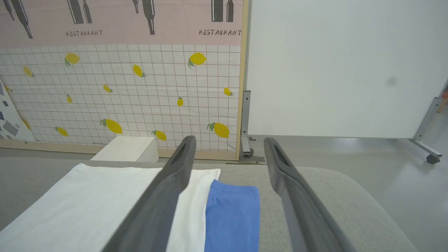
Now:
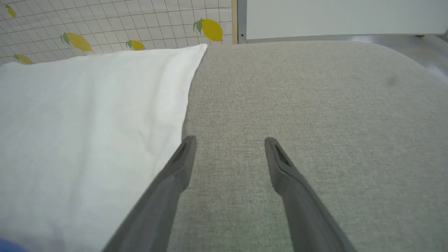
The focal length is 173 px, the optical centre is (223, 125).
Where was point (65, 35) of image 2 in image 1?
[104, 120]
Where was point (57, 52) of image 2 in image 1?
[93, 130]
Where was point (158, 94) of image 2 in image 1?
[190, 216]
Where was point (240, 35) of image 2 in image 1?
[243, 132]
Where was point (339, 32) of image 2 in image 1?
[323, 135]
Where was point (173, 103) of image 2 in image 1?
[200, 226]
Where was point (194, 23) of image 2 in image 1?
[208, 124]
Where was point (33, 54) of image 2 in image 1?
[72, 129]
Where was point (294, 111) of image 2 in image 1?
[273, 240]
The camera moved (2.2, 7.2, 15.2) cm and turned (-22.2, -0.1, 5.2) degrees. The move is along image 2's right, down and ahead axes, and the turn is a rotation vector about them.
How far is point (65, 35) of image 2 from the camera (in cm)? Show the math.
In image 1: (104, 120)
Lens distortion: too large to triangulate
Estimated depth ≈ 70.8 cm
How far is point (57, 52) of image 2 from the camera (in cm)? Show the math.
In image 1: (93, 130)
Lens distortion: too large to triangulate
Estimated depth ≈ 76.5 cm
